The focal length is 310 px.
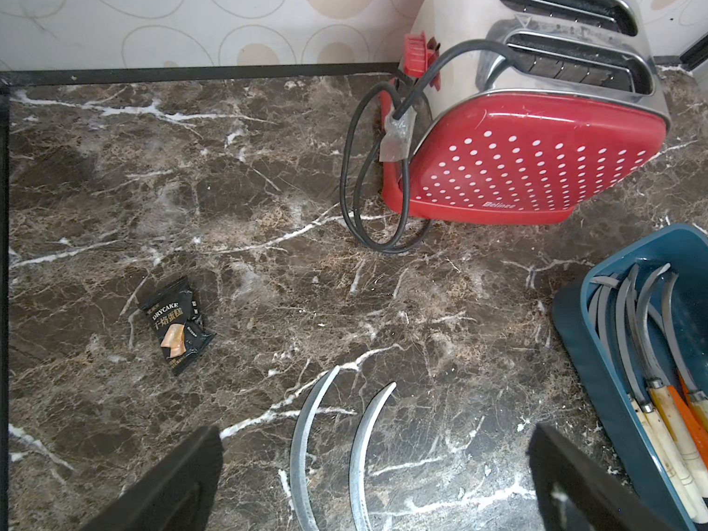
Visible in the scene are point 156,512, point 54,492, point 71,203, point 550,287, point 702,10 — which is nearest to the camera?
point 156,512

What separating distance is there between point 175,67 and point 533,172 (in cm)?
47.0

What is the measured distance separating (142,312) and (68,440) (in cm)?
11.9

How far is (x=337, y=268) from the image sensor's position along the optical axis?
0.386 meters

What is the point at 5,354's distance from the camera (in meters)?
0.326

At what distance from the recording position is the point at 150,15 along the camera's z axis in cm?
38.3

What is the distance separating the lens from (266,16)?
0.408m

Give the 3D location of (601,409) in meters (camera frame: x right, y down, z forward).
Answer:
(0.304, 0.165, 0.363)

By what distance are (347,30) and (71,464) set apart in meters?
0.559

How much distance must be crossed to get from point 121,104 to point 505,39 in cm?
43.0

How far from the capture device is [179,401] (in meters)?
0.329

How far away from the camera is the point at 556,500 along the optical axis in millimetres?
80

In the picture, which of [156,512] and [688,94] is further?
[688,94]

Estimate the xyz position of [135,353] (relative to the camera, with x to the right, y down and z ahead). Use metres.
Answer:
(-0.219, 0.083, 0.335)

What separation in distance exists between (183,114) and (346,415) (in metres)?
0.391

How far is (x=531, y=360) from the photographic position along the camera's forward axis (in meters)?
0.391

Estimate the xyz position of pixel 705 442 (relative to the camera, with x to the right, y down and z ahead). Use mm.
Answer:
(451, 212, 368)

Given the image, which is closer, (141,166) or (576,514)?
(576,514)

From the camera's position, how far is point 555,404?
15.00 inches

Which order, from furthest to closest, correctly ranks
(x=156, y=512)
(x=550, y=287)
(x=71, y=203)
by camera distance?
(x=550, y=287) → (x=71, y=203) → (x=156, y=512)

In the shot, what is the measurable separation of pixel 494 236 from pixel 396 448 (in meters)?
0.284

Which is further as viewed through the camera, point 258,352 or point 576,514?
point 258,352

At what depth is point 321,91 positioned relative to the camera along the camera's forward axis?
44.3 cm
